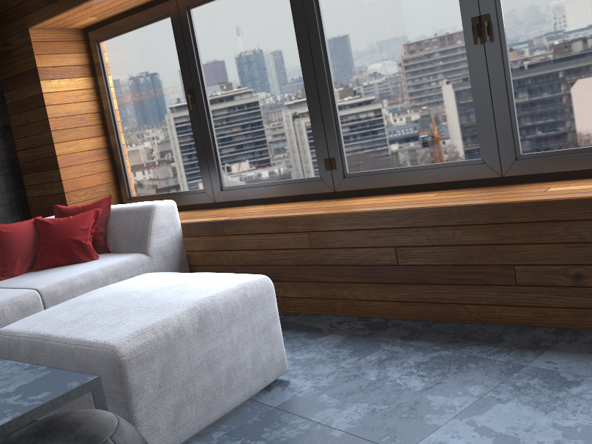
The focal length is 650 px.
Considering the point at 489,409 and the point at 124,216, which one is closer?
the point at 489,409

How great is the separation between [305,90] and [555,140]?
54.4 inches

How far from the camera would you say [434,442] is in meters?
1.97

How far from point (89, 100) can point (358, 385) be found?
10.6 ft

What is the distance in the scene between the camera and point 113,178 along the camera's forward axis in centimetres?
486

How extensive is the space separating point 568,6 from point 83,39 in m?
3.35

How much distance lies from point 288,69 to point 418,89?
0.82 metres

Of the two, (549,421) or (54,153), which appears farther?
(54,153)

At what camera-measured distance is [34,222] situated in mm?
3791

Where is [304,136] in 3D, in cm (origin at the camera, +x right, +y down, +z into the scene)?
(5, -50, 378)

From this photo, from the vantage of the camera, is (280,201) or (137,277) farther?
(280,201)

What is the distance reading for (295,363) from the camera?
279cm

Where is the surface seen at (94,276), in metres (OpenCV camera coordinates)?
(-1.05, 0.28, 3.34)

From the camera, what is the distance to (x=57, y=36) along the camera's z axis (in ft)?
14.8

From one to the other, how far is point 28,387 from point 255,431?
80 cm

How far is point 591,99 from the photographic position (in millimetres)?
2857

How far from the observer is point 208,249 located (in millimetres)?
3786

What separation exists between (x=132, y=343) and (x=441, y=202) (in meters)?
1.58

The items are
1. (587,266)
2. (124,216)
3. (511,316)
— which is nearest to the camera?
(587,266)

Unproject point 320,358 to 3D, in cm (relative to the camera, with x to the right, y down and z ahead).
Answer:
(10, 58, 279)

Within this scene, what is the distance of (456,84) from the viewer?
10.5ft

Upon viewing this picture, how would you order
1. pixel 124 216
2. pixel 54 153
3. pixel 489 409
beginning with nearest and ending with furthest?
pixel 489 409 < pixel 124 216 < pixel 54 153

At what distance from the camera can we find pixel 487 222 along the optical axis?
2.76 meters
